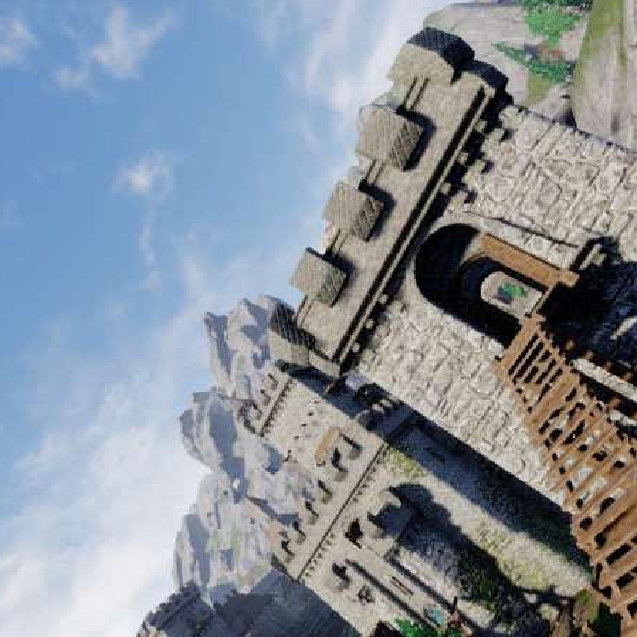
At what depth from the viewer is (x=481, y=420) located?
1491cm

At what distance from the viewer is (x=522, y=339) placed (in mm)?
11887

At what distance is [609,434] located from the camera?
7.95 metres

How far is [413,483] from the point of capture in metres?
42.8

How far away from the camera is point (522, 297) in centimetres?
4980

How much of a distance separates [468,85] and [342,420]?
155 ft

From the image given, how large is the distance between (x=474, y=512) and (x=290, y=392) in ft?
92.2

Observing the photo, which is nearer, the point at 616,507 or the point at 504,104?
the point at 616,507

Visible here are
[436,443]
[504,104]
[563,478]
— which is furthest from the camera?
[436,443]

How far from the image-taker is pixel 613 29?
2388 inches

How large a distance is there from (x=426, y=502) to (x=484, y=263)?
2833 cm

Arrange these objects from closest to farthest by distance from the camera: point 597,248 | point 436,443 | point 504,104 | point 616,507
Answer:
point 616,507
point 597,248
point 504,104
point 436,443

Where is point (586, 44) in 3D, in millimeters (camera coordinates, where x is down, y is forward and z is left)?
(-37224, 66740, -36876)

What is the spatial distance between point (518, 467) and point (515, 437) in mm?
983

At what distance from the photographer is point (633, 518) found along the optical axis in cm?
719

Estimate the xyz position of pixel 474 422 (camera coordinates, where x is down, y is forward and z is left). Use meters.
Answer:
(3.49, 15.00, -5.23)

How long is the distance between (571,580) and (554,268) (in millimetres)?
34256

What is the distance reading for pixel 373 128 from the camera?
15.3 metres

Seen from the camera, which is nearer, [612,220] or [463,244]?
[612,220]

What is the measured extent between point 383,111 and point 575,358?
31.8 feet

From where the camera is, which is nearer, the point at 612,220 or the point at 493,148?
the point at 612,220

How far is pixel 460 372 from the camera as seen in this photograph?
15.2m

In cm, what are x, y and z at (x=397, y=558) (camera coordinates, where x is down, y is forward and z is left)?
(2201, 3989, -736)
